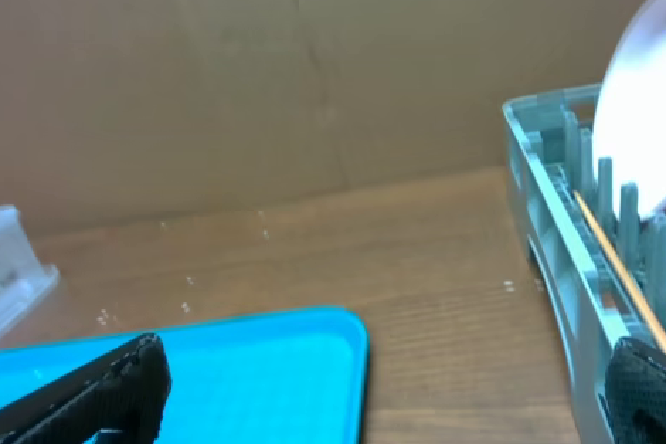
With respect to the fingers, the round white plate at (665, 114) is located on the right.
